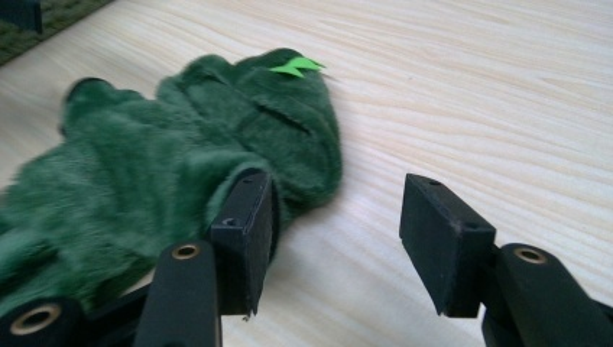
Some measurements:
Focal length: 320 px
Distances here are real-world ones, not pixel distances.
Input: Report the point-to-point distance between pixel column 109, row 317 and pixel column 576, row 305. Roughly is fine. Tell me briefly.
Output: I get 8 cm.
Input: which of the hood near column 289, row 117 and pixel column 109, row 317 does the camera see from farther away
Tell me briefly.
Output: That would be the hood near column 289, row 117.
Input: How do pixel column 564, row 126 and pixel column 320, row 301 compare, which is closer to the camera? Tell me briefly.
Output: It looks like pixel column 320, row 301 is nearer.
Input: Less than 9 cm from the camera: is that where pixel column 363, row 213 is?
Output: no
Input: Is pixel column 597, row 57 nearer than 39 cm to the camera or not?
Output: yes
